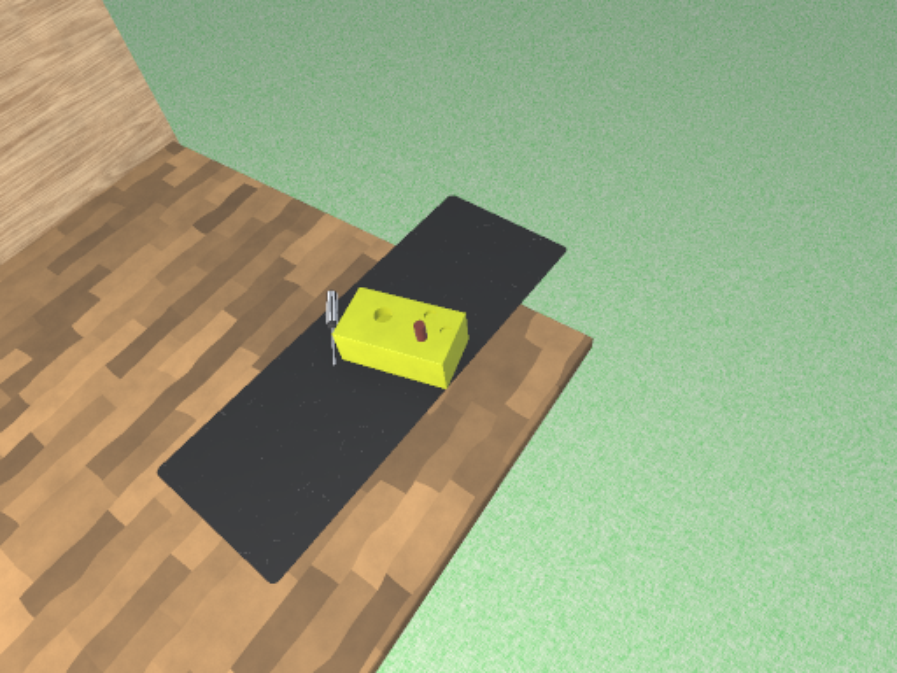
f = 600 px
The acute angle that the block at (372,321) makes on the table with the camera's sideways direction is 21°.
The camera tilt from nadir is 36°.
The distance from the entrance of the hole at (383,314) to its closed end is 0.018 m.
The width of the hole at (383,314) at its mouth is 0.029 m.
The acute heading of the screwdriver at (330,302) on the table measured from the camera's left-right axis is 82°.
